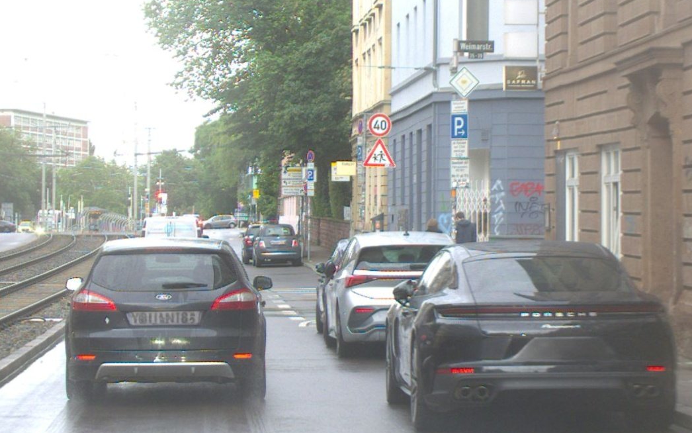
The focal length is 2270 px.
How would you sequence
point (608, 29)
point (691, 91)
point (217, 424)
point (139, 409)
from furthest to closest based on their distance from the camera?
point (608, 29) → point (691, 91) → point (139, 409) → point (217, 424)

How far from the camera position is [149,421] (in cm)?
1903

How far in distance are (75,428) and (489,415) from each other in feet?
14.0

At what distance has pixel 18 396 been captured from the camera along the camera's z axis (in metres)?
20.1

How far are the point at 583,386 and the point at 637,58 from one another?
16207 mm

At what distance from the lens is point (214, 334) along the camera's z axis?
19233 millimetres

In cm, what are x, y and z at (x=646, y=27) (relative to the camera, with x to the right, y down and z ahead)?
(410, -256, 3135)

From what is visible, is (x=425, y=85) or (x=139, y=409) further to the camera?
(x=425, y=85)

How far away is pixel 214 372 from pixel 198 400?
565 millimetres

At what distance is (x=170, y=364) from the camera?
19.1 metres

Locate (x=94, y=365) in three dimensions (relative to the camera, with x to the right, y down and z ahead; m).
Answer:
(-2.14, 1.26, 19.19)

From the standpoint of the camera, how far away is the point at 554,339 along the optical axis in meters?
16.3

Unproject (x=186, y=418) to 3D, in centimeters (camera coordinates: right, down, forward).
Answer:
(-131, 165, 1864)

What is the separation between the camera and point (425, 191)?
63.5 meters

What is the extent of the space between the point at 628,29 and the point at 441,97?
83.8 ft

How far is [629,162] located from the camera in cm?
3364

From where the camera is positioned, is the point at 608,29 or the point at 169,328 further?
the point at 608,29

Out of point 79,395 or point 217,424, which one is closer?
point 217,424

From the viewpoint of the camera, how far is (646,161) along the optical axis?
31.4 meters

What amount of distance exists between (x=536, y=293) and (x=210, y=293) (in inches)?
153

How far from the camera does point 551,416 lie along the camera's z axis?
53.0 feet

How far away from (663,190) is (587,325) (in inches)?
544

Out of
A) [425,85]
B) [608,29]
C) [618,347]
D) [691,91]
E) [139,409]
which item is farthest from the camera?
[425,85]
